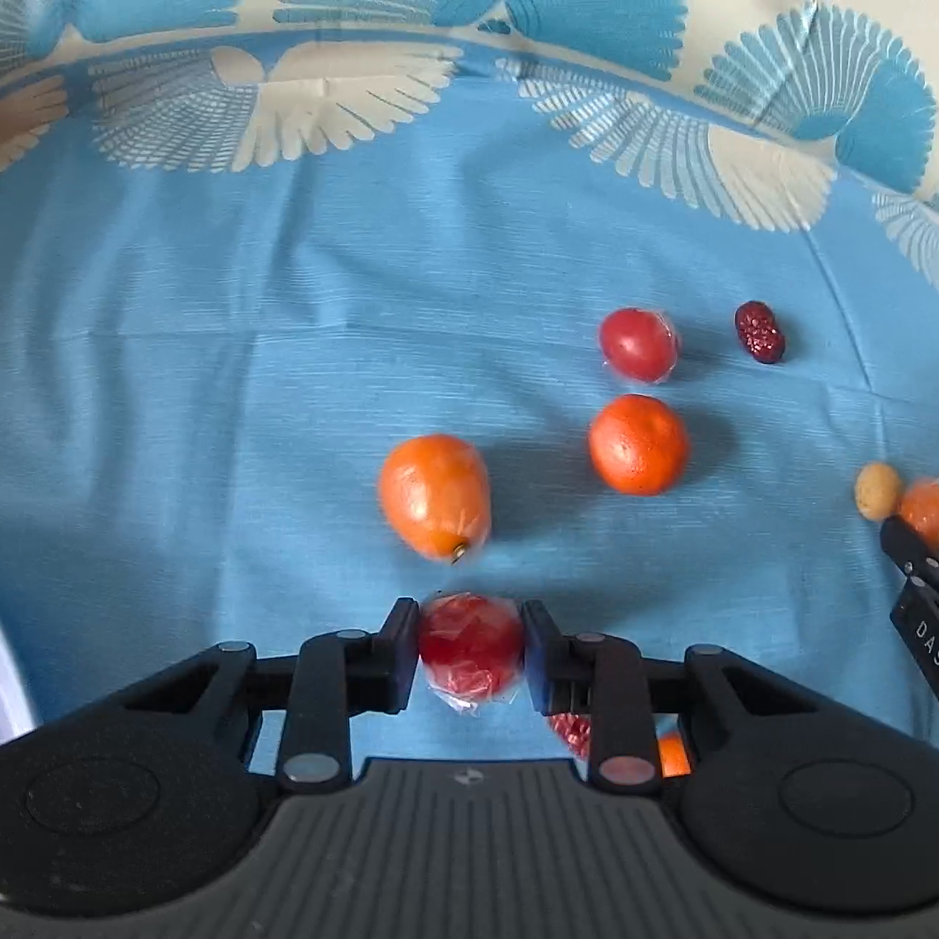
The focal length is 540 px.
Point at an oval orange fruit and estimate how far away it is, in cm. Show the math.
Pixel: (433, 480)
Opposite edges: (431, 435), (437, 560)
Size in the image = √((437 - 431)² + (560 - 435)²) = 125 px
Real size ≈ 3.9 cm
Depth = focal length · real size / size in the image = 540 · 3.9 / 125 = 16.8 cm
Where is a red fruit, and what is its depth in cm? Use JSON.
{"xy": [638, 340], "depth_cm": 19.7}
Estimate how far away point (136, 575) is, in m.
0.163
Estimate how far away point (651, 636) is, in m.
0.179
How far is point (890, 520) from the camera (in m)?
0.197
